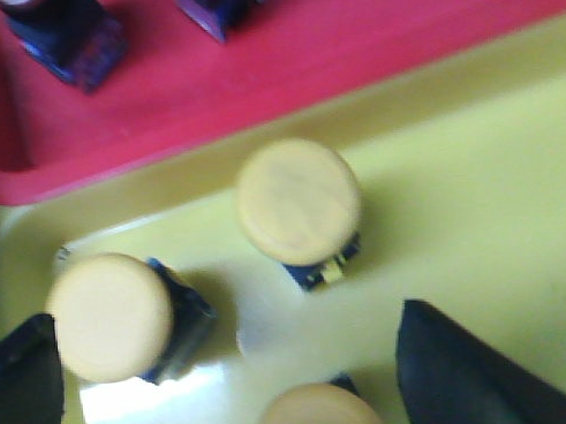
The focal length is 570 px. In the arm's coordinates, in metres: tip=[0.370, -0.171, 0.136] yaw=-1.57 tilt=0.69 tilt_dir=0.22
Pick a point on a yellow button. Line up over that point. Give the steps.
Yellow button: at (107, 302)
Where the gripper would land: (290, 364)
Error right in the picture ≈ -0.046 m
Error up in the picture ≈ 0.017 m
Picture right, in the arm's axes = (cos(yaw), sin(yaw)) = (cos(-1.57), sin(-1.57)) = (0.001, -1.000)
Picture up, in the arm's axes = (-sin(yaw), cos(yaw)) = (1.000, 0.001)
Move = error right × picture right + error up × picture up = -0.046 × (0.001, -1.000) + 0.017 × (1.000, 0.001) = (0.017, 0.046) m
Target = tip + move = (0.370, -0.171) + (0.017, 0.046) = (0.387, -0.125) m
Distance to move = √(0.017² + 0.046²) = 0.049 m
Lined up already (within 0.02 m)? 0.049 ≥ 0.02, so no
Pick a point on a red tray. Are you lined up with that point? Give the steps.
Red tray: at (363, 7)
Where the gripper would land: (290, 364)
Error right in the picture ≈ 0.042 m
Error up in the picture ≈ 0.156 m
Picture right, in the arm's axes = (cos(yaw), sin(yaw)) = (cos(-1.57), sin(-1.57)) = (0.001, -1.000)
Picture up, in the arm's axes = (-sin(yaw), cos(yaw)) = (1.000, 0.001)
Move = error right × picture right + error up × picture up = 0.042 × (0.001, -1.000) + 0.156 × (1.000, 0.001) = (0.156, -0.042) m
Target = tip + move = (0.370, -0.171) + (0.156, -0.042) = (0.526, -0.213) m
Distance to move = √(0.156² + (-0.042)²) = 0.162 m
Lined up (within 0.02 m)? 0.162 ≥ 0.02, so no
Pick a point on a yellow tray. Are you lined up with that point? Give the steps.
Yellow tray: at (469, 149)
Where the gripper would land: (290, 364)
Error right in the picture ≈ 0.080 m
Error up in the picture ≈ 0.086 m
Picture right, in the arm's axes = (cos(yaw), sin(yaw)) = (cos(-1.57), sin(-1.57)) = (0.001, -1.000)
Picture up, in the arm's axes = (-sin(yaw), cos(yaw)) = (1.000, 0.001)
Move = error right × picture right + error up × picture up = 0.080 × (0.001, -1.000) + 0.086 × (1.000, 0.001) = (0.086, -0.080) m
Target = tip + move = (0.370, -0.171) + (0.086, -0.080) = (0.456, -0.251) m
Distance to move = √(0.086² + (-0.080)²) = 0.117 m
Lined up (within 0.02 m)? 0.117 ≥ 0.02, so no
